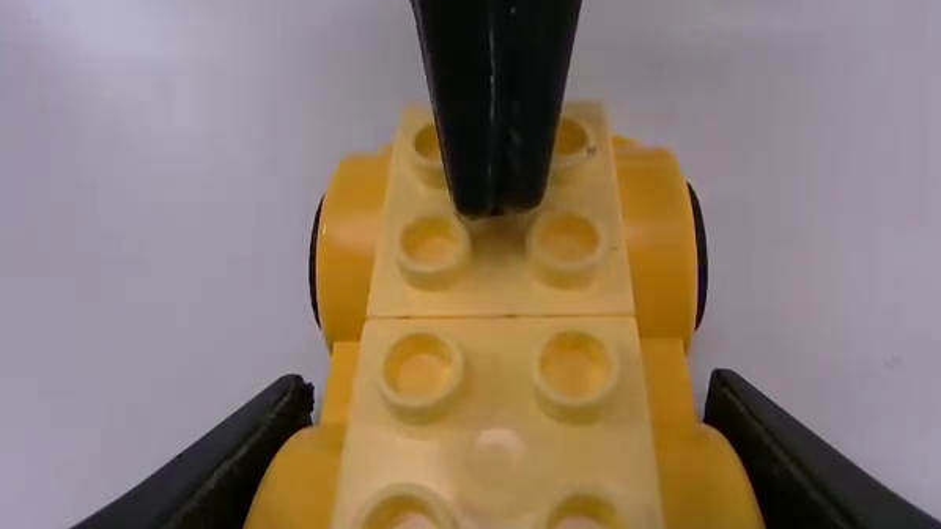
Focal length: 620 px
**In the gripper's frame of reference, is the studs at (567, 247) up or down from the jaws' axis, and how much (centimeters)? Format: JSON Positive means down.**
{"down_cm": -3.1}

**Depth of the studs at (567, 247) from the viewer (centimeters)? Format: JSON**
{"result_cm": 7.8}

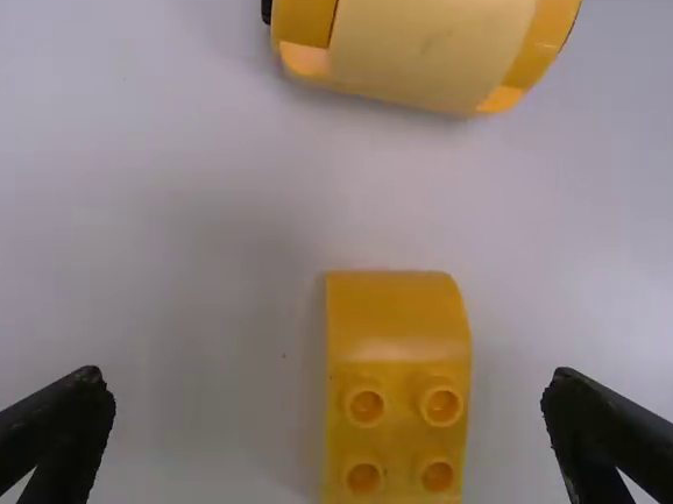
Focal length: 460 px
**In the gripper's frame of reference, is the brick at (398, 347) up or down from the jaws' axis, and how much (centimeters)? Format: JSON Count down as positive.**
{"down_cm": -0.8}

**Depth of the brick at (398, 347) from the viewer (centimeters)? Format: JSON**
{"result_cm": 9.6}

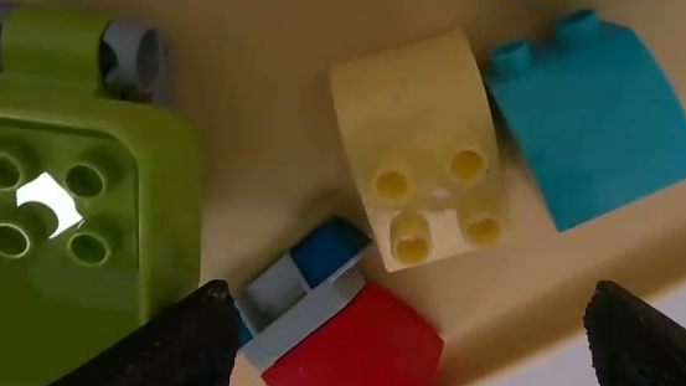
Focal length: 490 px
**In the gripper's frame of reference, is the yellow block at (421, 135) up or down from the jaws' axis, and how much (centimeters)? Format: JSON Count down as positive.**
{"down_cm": -2.7}

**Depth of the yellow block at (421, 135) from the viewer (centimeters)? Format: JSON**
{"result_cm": 10.4}

